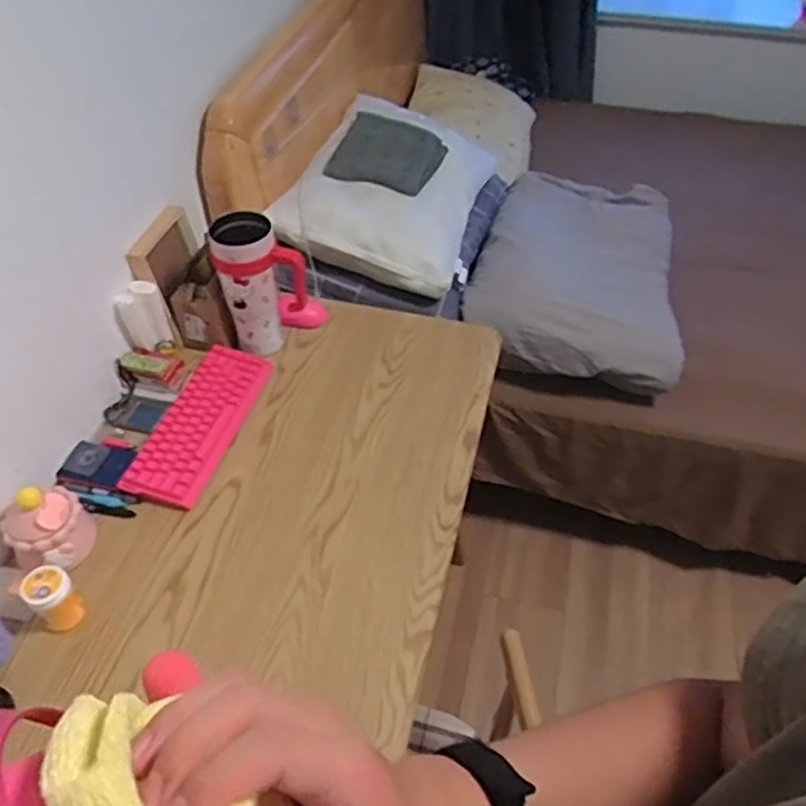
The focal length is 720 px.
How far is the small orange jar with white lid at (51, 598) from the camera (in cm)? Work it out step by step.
Opposite edges: (31, 570), (77, 625)
Actual size ≈ 8.8 cm
Apparent size = √((77 - 31)² + (625 - 570)²) = 72 px
Depth = focal length · actual size / apparent size = 720 · 8.8 / 72 = 88.0 cm
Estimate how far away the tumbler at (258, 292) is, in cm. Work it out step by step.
Opposite edges: (232, 212), (278, 351)
Actual size ≈ 23.8 cm
Apparent size = √((278 - 232)² + (351 - 212)²) = 146 px
Depth = focal length · actual size / apparent size = 720 · 23.8 / 146 = 117.4 cm
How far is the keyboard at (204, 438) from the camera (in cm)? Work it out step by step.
Opposite edges: (241, 351), (151, 501)
Actual size ≈ 27.0 cm
Apparent size = √((241 - 151)² + (501 - 351)²) = 175 px
Depth = focal length · actual size / apparent size = 720 · 27.0 / 175 = 111.1 cm
